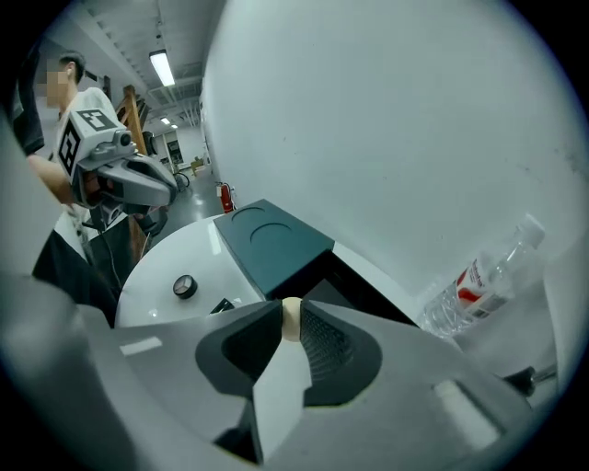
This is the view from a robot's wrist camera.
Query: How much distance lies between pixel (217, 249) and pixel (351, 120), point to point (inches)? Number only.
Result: 16.0
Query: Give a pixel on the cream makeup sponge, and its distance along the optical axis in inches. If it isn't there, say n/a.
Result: (291, 317), 4.3 inches
